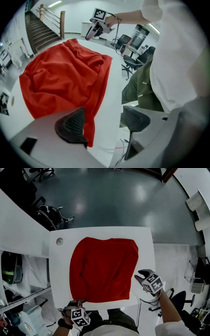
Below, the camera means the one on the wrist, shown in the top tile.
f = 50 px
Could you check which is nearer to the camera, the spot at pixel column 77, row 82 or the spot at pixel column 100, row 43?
spot at pixel column 77, row 82
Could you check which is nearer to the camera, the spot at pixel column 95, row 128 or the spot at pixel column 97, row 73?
spot at pixel column 95, row 128
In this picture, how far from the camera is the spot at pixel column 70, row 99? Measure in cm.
12.6
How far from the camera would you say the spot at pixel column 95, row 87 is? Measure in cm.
16.2
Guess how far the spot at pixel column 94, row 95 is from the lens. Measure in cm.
14.9
